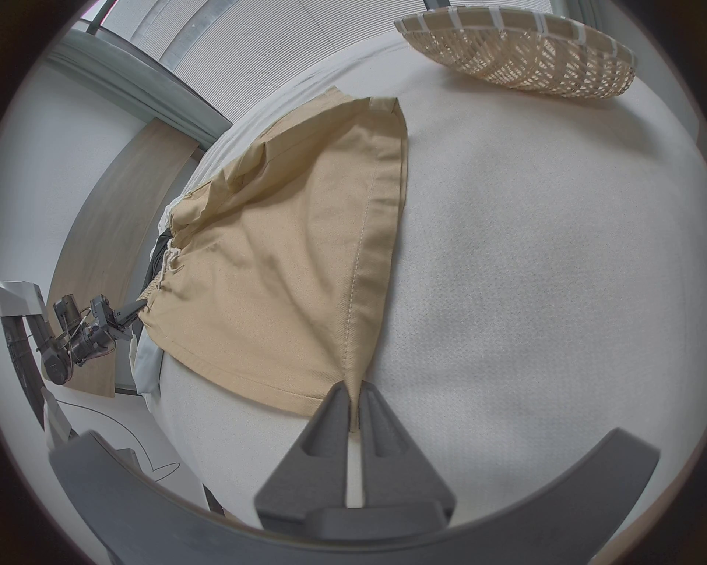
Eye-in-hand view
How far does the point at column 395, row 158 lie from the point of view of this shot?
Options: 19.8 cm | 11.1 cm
11.1 cm
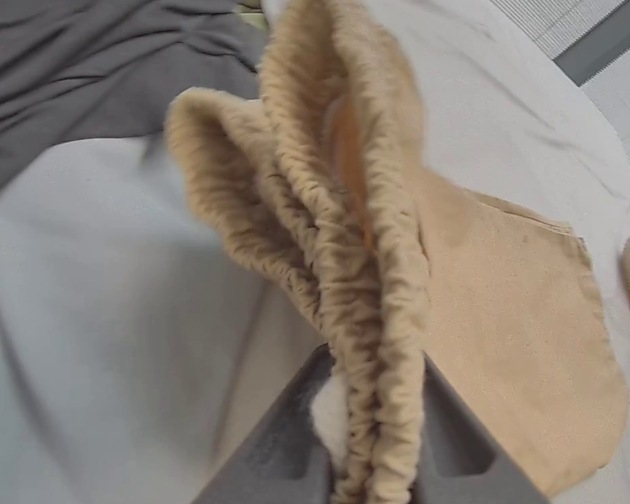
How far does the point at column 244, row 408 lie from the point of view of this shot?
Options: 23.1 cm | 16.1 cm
16.1 cm
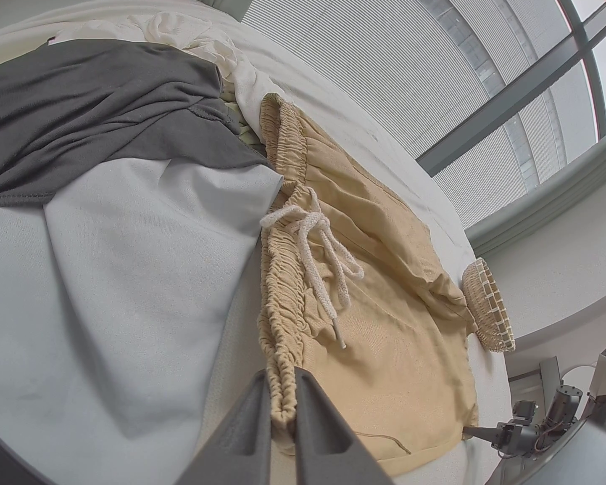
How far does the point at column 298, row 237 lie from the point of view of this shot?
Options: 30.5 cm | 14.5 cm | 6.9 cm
14.5 cm
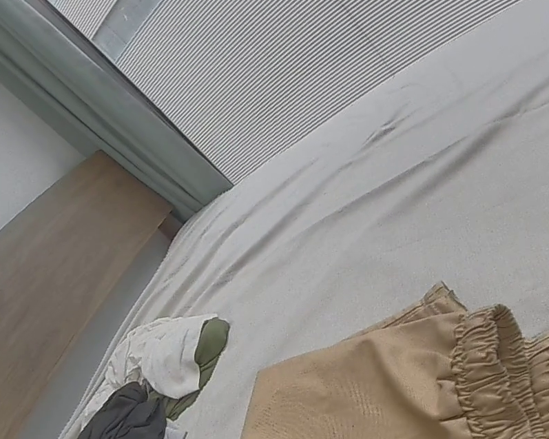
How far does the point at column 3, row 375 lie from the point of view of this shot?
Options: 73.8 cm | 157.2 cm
73.8 cm
